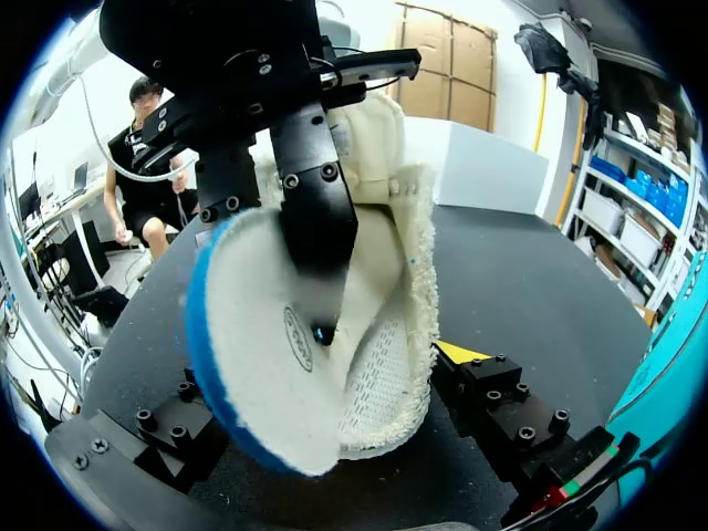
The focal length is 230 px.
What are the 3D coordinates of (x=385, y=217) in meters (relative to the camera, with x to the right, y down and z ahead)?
(0.015, -0.023, 0.118)

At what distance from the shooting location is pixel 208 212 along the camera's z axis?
71 millimetres

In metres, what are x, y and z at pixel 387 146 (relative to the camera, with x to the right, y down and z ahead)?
(0.016, -0.060, 0.110)

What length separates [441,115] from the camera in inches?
46.98

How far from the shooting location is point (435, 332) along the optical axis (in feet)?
0.289

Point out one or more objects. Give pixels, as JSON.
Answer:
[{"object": "insole", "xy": [259, 344]}, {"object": "shoe", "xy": [382, 388]}]

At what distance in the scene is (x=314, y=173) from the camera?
0.070 metres

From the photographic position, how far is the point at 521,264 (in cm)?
22.9

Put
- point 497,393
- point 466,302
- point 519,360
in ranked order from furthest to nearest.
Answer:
point 466,302 → point 519,360 → point 497,393

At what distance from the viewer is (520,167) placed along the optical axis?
1.124 ft

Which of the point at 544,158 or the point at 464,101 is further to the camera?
the point at 464,101

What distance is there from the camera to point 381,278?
115 mm

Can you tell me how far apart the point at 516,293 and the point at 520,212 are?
32.8 cm

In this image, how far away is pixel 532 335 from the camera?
14.1cm

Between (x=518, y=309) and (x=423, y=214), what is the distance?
145 millimetres

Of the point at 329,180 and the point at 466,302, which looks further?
the point at 466,302

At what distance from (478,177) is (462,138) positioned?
78mm

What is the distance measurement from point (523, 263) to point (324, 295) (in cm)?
26.3
